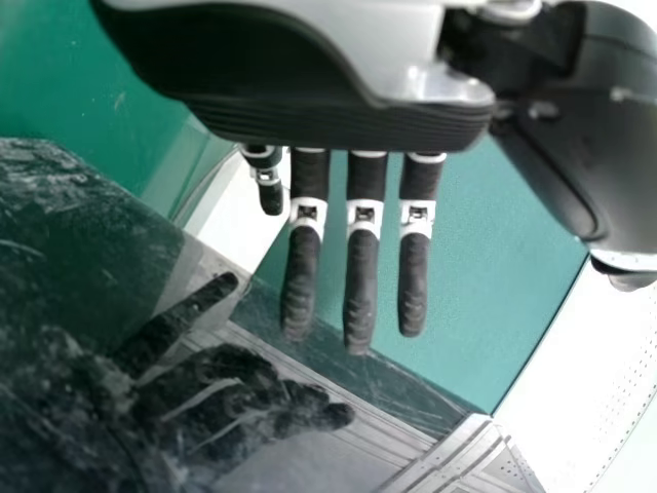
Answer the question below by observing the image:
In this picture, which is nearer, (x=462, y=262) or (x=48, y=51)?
(x=48, y=51)

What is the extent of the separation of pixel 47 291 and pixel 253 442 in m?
0.059

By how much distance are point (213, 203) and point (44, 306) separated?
428 mm

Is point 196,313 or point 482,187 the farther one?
point 482,187

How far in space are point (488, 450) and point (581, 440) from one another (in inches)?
27.01

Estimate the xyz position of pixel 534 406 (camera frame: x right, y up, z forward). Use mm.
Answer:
(328, -283, 580)

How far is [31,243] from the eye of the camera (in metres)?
0.089

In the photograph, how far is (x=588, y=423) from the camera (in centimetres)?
59.9

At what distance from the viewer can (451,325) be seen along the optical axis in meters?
0.557

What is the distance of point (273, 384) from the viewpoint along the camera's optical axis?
0.106 m

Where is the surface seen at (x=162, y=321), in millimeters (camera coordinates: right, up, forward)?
(-47, -23, 101)

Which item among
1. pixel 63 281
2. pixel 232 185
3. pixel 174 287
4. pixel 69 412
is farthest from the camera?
pixel 232 185

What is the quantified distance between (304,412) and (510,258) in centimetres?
56.1

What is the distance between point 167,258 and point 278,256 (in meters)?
0.409

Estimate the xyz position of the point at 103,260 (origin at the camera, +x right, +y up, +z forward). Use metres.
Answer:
(-0.070, -0.007, 0.107)

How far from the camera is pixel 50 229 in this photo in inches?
3.99

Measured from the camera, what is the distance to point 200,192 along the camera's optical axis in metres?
0.472

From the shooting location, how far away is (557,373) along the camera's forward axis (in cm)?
58.3

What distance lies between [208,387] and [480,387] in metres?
0.568

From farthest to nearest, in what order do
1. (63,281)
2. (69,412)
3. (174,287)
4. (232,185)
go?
(232,185), (174,287), (63,281), (69,412)

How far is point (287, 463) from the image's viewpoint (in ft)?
0.262

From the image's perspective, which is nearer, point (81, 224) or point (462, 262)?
point (81, 224)

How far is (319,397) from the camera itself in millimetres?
114
